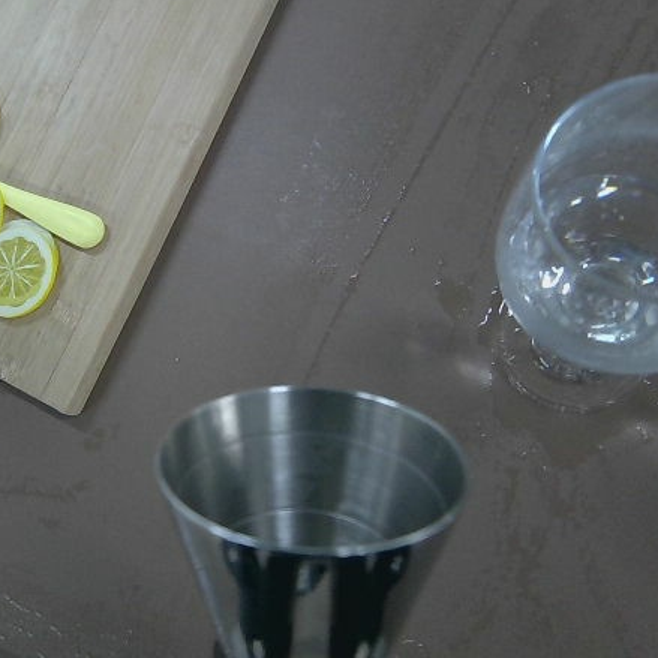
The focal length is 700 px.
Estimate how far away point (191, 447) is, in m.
0.18
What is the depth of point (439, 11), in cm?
41.5
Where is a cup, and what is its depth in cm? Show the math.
Position in the image: (305, 556)
Endpoints: (176, 522), (451, 522)
Size in pixels = 451 - 176 = 275 px
True size ≈ 6.2 cm
Depth = focal length · true size / size in pixels = 700 · 6.2 / 275 = 15.8 cm
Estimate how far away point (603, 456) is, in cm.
33.2
